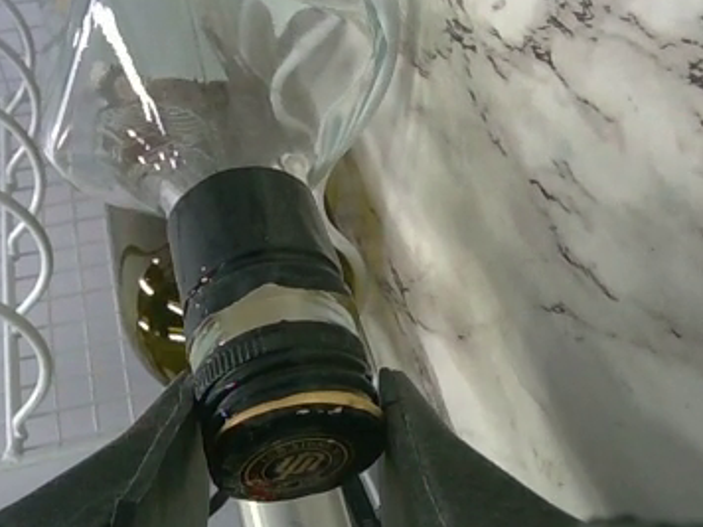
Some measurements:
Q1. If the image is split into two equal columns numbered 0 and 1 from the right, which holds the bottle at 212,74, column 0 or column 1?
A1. Column 1.

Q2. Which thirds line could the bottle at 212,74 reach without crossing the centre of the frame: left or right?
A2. Left.

